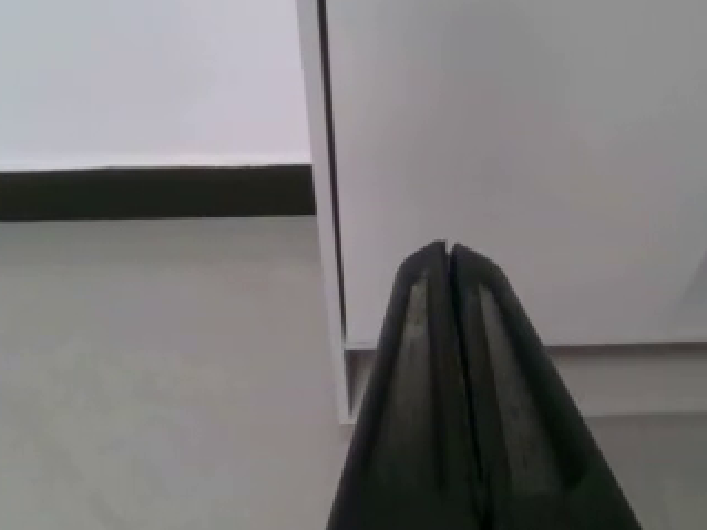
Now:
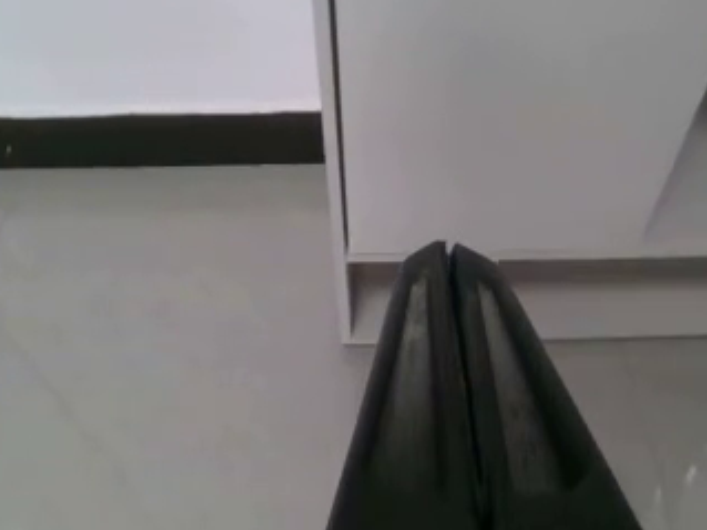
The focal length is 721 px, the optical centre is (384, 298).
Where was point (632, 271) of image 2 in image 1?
[651, 342]
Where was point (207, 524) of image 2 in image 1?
out of view
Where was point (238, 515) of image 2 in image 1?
out of view
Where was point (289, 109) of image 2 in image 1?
[280, 162]
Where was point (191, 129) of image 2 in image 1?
[178, 183]
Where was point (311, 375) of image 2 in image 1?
[304, 460]
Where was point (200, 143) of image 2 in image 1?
[187, 196]
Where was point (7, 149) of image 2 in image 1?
out of view
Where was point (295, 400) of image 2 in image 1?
[287, 488]
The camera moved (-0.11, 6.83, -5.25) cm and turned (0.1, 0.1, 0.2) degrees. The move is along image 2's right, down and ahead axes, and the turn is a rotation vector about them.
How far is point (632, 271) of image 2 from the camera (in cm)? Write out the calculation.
Same point in image 1: (651, 342)
Lens distortion: small
Corrected for the turn = (651, 342) rotated by (-0.1, -0.1, -0.2) degrees = (650, 342)
Disparity in y = 342 - 271 = 71 px
Pixels from centre = 342 - 298 = 44 px
Depth = (focal length * move down - pixels from centre * move ahead) / disparity = (721 * 6.83 - 44 * (-5.25)) / 71 = (4924.43 - (-231)) / 71 = 5155.43 / 71 = 72.6 cm
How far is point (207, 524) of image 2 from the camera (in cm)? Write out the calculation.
Same point in image 1: out of view, so can't triangulate
Estimated depth ~ 58.8 cm
